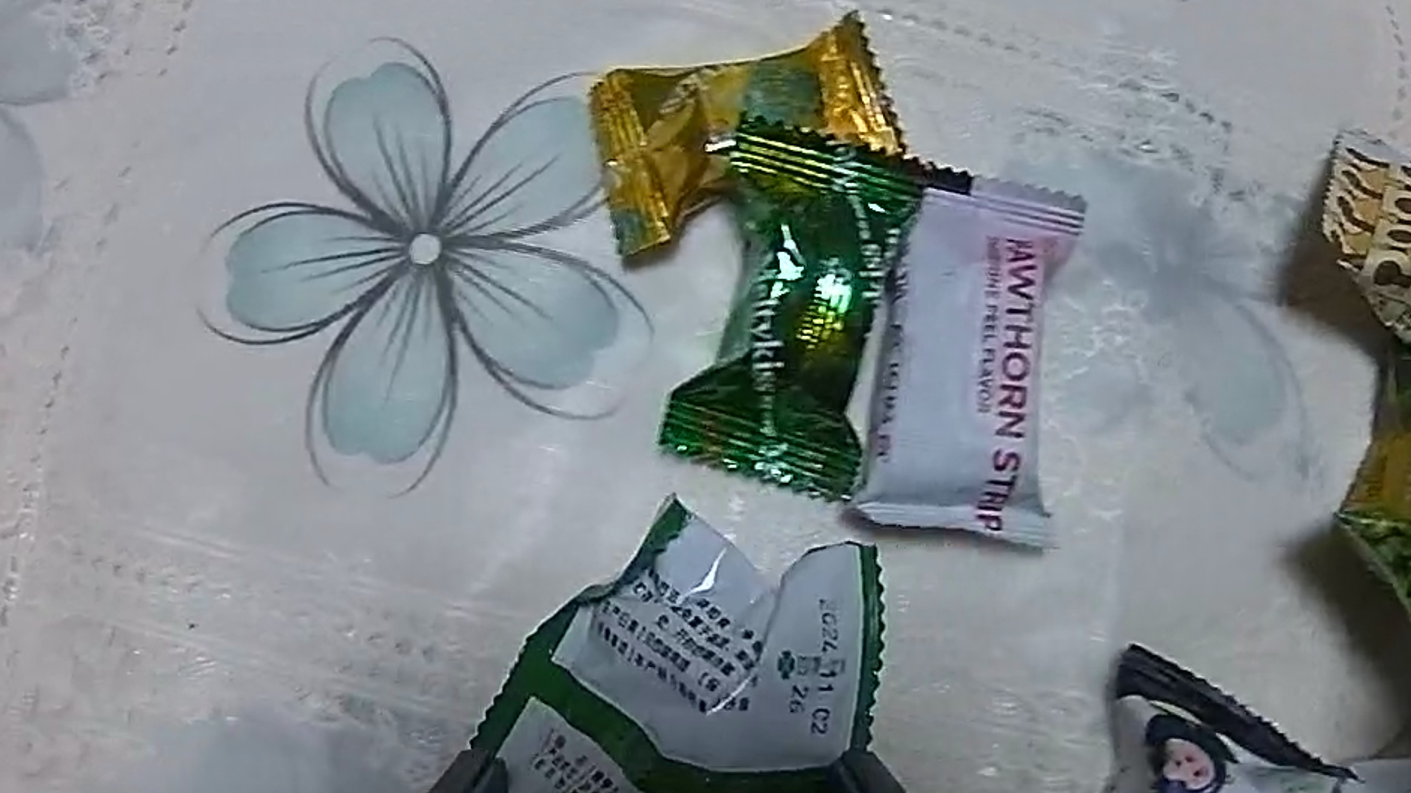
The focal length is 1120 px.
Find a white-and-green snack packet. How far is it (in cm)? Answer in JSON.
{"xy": [678, 714], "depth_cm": 14.7}
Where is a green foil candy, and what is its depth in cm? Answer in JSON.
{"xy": [820, 206], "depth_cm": 17.8}
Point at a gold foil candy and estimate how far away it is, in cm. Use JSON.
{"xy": [662, 125], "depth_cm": 18.4}
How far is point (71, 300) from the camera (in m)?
0.188
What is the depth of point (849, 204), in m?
0.179
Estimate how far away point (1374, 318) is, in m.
0.198
